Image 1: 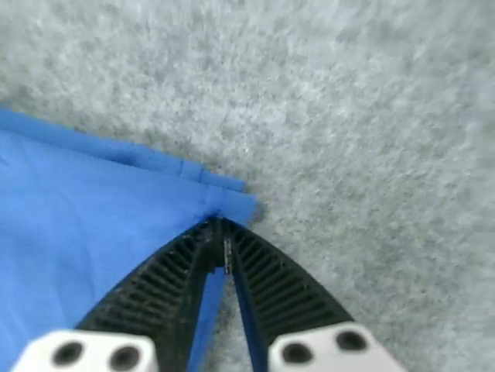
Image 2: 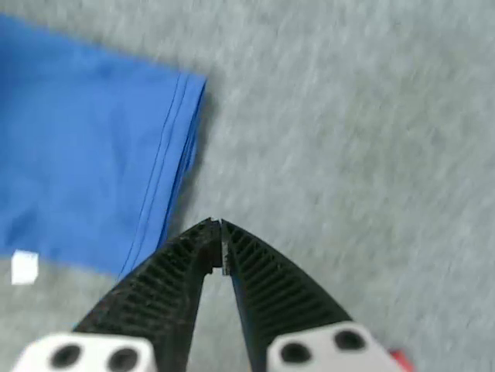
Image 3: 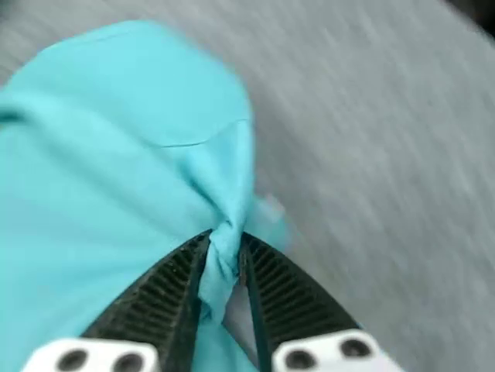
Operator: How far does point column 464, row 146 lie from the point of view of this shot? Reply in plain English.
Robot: Point column 464, row 146 sits about 9.1 inches away.
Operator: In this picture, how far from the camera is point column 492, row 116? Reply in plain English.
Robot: Looks like 9.4 inches.
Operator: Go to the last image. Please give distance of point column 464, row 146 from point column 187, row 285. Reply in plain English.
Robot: roughly 8.5 inches
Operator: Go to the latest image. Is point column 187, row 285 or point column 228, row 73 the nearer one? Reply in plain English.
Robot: The nearer one is point column 187, row 285.
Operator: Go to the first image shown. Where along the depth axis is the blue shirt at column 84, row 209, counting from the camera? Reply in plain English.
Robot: About 4.9 inches from the camera.
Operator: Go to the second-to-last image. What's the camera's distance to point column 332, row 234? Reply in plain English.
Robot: Its depth is about 11.4 inches.
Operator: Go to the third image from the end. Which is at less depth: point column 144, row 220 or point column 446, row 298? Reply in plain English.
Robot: Point column 144, row 220 is in front.
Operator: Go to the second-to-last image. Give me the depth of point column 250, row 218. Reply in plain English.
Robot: That's 11.0 inches.
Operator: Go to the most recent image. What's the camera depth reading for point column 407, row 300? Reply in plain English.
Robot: 8.5 inches or so.
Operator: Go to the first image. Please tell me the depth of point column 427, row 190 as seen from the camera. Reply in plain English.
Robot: 5.3 inches.
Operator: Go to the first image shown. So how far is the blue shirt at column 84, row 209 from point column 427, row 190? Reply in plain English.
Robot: Estimated: 5.0 inches.
